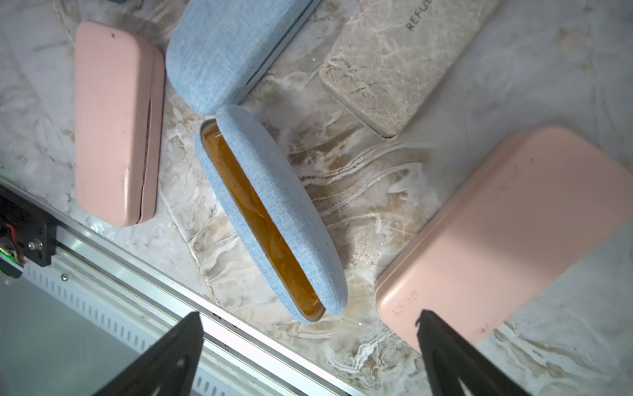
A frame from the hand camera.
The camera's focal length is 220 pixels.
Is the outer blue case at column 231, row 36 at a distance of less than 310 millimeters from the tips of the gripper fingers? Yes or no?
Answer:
Yes.
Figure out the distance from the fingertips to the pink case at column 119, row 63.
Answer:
Approximately 233 millimeters.
